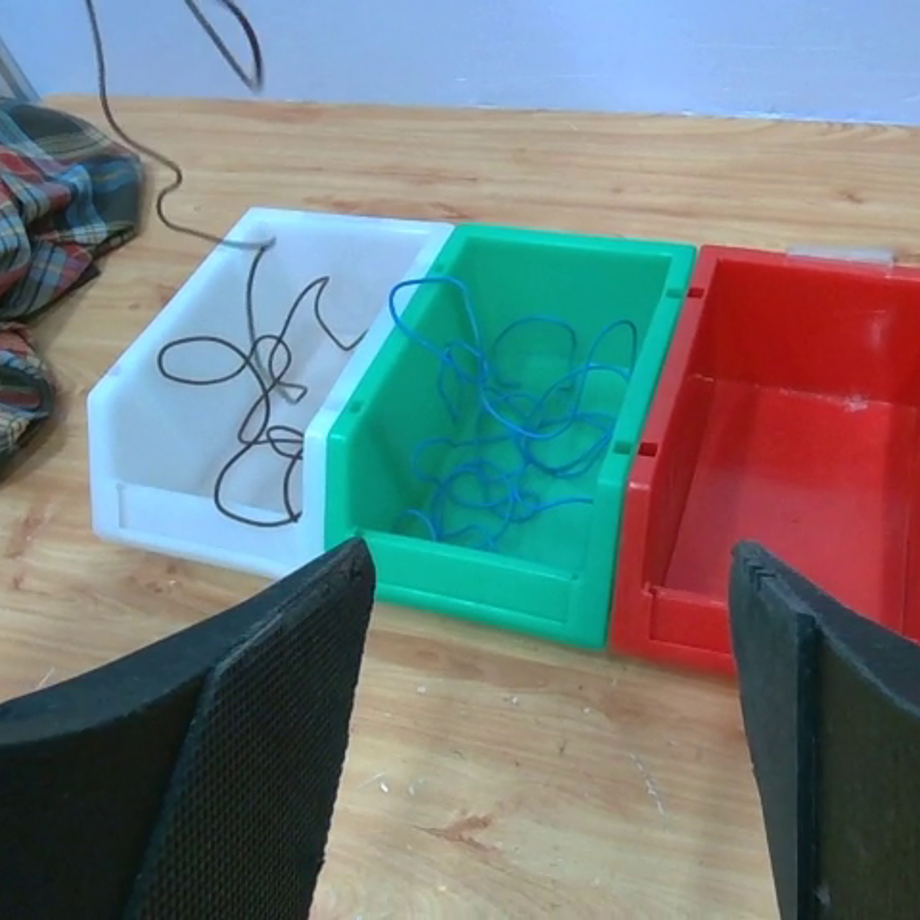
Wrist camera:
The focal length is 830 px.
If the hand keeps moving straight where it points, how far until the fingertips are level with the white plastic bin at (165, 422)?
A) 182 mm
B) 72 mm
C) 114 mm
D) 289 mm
A

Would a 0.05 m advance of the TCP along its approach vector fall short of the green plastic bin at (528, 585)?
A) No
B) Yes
B

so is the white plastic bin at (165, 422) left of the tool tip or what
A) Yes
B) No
A

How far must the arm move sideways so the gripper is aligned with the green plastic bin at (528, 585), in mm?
Left by 16 mm.

